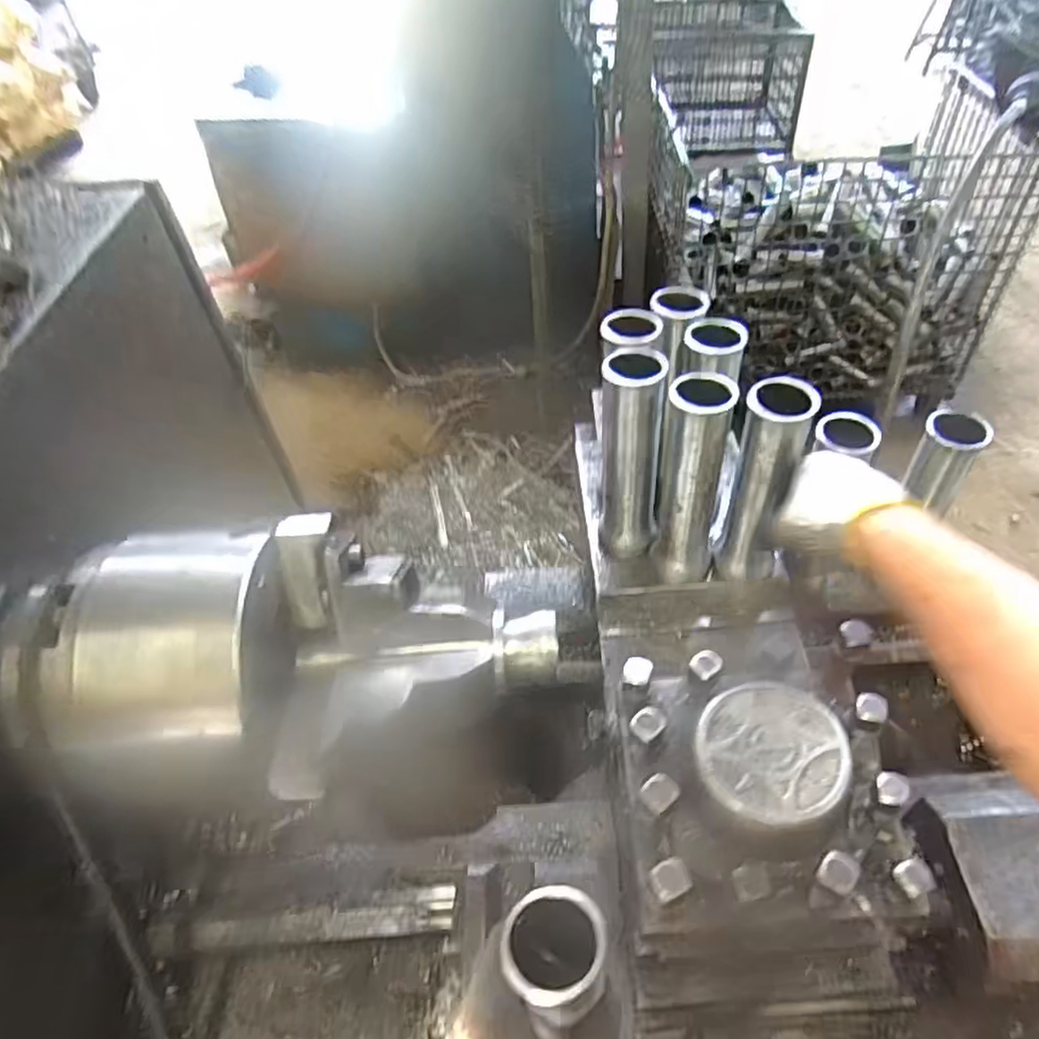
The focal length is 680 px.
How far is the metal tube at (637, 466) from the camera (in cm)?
60.8
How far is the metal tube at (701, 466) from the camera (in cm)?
59.1
